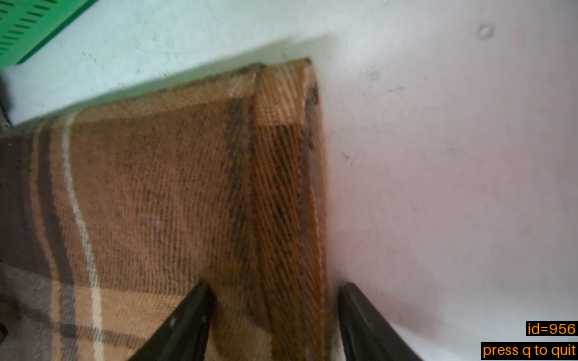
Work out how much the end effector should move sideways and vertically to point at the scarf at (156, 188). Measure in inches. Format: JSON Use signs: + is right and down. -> {"right_in": -2.2, "down_in": -1.8}
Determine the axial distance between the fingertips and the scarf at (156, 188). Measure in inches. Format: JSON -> {"answer_in": 0.6}
